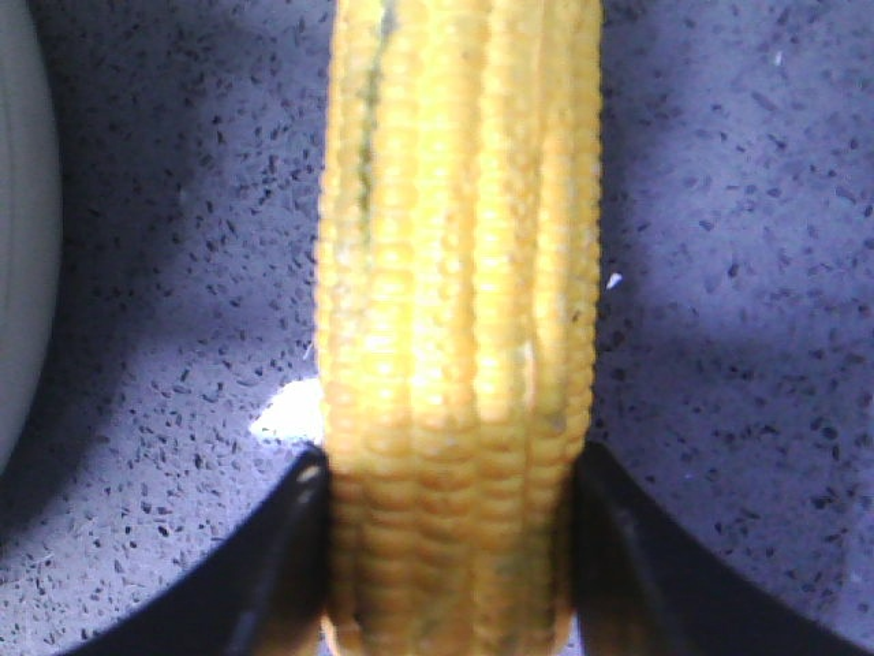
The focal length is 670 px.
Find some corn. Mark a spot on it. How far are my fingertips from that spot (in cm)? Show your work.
Where the fingertips would meet: pixel (446, 495), depth ≈ 11.7 cm
Corn: pixel (456, 297), depth ≈ 9.7 cm
Forward = object depth - fingertip depth = 9.7 - 11.7 = -2.0 cm
Right of the fingertips ≈ 0.1 cm
Down from the fingertips ≈ -3.4 cm
Straight-line distance = √(forward² + right² + down²) = √((-2.0)² + 0.1² + (-3.4)²) = 3.9 cm
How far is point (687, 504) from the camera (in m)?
0.140
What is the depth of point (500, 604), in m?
0.101
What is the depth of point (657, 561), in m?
0.079
